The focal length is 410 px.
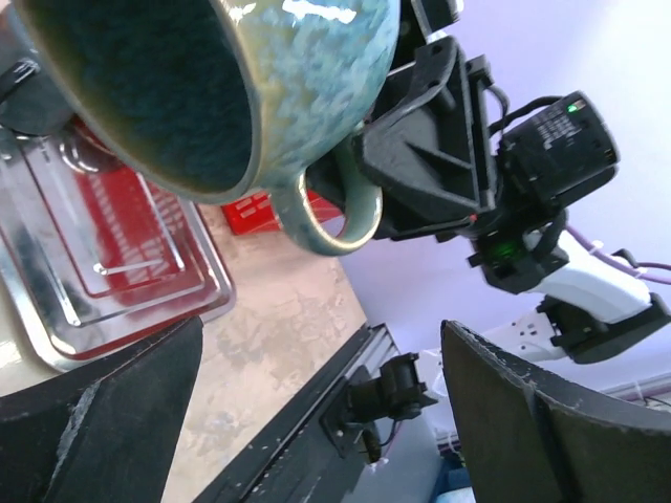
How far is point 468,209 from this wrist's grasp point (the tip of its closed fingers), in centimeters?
8.9

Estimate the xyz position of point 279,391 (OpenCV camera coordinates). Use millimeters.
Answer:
(-86, 187, 558)

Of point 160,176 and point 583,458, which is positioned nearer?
point 583,458

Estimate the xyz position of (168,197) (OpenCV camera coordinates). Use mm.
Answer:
(-227, -75, 530)

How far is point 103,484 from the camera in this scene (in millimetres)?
84

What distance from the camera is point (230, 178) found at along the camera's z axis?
14.4cm

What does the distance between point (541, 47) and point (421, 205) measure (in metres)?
0.737

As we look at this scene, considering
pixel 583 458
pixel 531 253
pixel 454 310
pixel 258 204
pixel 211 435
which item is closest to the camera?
pixel 583 458

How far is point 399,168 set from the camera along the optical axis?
16.2 cm

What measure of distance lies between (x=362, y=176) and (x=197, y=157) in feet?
0.210

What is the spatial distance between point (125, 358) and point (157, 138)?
8.9 cm

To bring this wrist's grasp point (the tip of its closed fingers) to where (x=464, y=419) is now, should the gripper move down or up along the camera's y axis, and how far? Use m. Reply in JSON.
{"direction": "down", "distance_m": 0.023}

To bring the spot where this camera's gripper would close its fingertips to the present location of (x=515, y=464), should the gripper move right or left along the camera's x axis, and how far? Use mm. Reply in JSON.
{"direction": "right", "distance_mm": 44}

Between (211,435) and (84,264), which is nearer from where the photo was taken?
(84,264)

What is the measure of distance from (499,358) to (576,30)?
0.834 meters

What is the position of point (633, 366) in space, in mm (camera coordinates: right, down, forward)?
(551, 211, 764)

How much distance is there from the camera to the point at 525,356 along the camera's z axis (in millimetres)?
517

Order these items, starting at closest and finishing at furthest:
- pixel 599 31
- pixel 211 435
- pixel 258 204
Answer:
pixel 211 435, pixel 258 204, pixel 599 31

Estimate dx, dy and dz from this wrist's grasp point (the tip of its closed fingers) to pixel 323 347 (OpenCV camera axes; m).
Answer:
(-0.024, 0.134, 0.553)

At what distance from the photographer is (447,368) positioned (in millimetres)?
133

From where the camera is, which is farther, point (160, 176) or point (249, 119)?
point (249, 119)

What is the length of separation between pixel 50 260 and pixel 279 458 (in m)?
0.337

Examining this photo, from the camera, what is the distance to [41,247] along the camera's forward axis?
362mm

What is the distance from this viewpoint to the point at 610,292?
1.350 feet

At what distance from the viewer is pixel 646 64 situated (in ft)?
2.252

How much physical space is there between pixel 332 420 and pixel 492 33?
74.5cm

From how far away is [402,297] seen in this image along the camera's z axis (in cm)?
92.9
